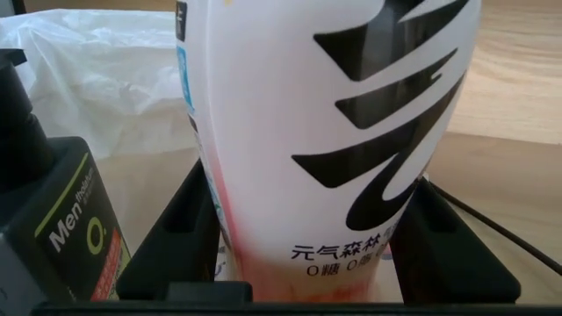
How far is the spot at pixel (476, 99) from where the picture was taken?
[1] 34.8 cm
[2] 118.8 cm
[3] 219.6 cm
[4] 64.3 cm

[1] 34.8 cm

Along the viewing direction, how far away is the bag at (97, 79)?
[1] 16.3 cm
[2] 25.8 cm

[1] 16.3 cm

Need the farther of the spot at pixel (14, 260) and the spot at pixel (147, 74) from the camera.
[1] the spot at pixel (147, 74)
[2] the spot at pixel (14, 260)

[1] the spot at pixel (147, 74)

